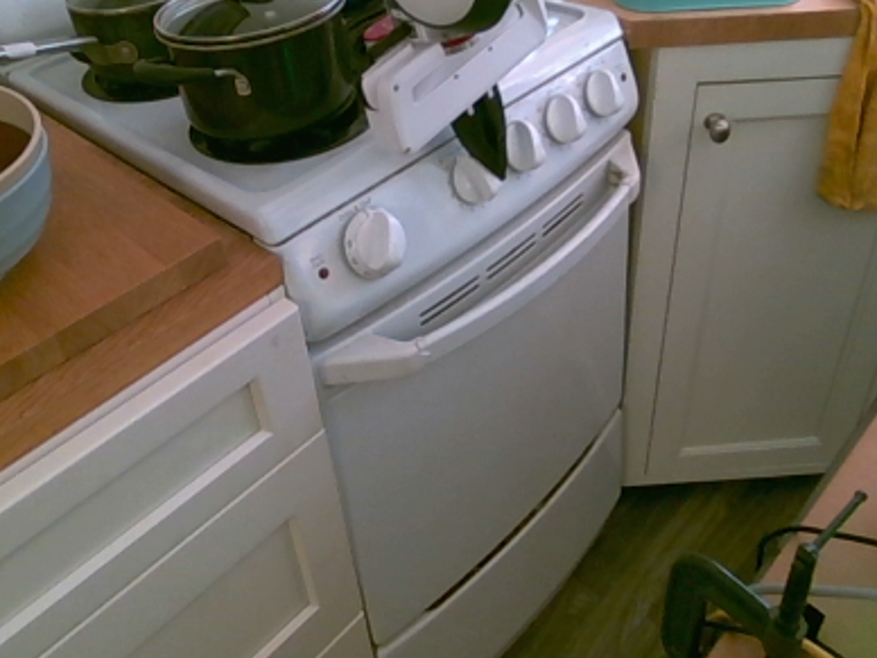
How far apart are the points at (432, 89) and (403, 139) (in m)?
0.048
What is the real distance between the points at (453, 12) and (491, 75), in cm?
21.6
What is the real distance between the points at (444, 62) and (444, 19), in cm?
16.6
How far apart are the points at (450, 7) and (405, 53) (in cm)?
15.7
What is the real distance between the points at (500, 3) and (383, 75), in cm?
16.5
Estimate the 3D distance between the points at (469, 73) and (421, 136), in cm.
7.0
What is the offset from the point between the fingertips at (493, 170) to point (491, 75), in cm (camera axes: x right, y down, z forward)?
-0.7, -8.1, -6.9
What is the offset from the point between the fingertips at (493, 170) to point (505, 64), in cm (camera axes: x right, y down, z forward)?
0.6, -9.2, -6.1
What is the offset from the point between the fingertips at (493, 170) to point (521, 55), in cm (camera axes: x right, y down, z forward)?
2.1, -10.1, -5.0
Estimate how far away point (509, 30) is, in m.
0.781
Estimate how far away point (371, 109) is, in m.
0.729
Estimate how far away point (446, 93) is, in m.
0.750
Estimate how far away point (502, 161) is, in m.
0.837
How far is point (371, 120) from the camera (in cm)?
73.9
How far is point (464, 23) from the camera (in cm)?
57.6
